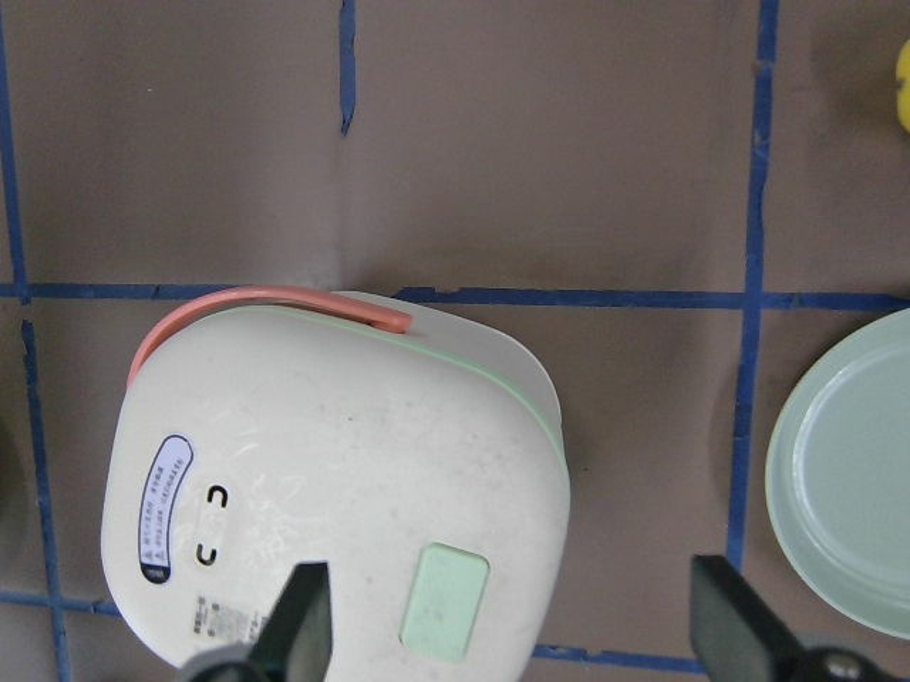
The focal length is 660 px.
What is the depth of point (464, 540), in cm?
24.1
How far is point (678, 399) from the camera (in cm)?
40.0
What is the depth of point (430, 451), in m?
0.240
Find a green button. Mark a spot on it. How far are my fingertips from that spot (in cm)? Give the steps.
Where the fingertips would meet: at (508, 583), depth ~ 16.0 cm
Green button: at (447, 590), depth ~ 24.4 cm
Ahead = object depth - fingertip depth = 24.4 - 16.0 = 8.4 cm
Right of the fingertips ~ -1.7 cm
Down from the fingertips ~ 3.4 cm
Distance = sqrt(ahead**2 + right**2 + down**2) = sqrt(8.4**2 + (-1.7)**2 + 3.4**2) = 9.2 cm
